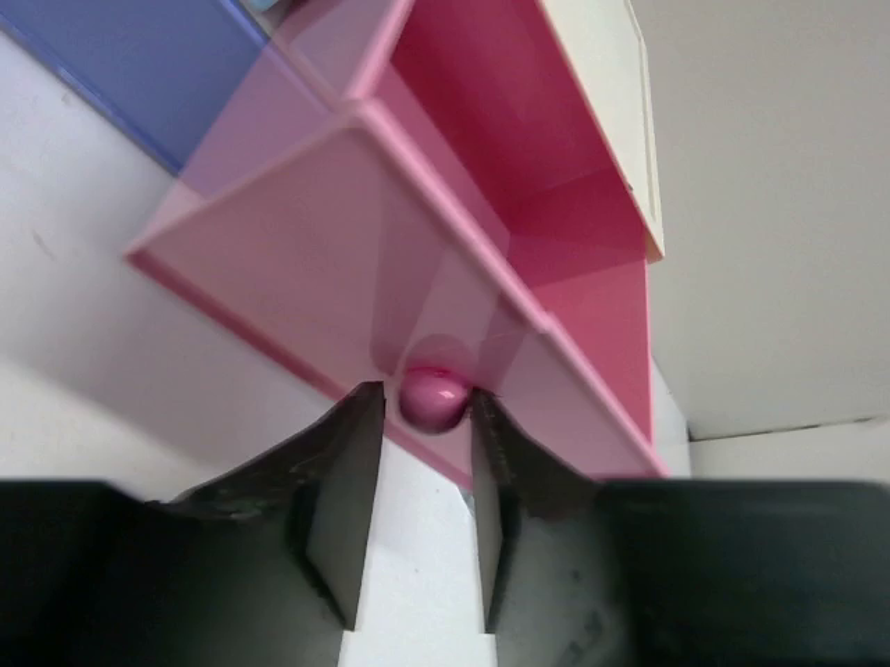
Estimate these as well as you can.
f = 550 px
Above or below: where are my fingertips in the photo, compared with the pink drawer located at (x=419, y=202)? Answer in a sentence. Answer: In the photo, the fingertips are below the pink drawer located at (x=419, y=202).
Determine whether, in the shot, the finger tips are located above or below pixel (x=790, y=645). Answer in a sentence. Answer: In the shot, the finger tips are above pixel (x=790, y=645).
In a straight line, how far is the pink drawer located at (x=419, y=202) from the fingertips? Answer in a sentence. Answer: It measures 6.7 centimetres.
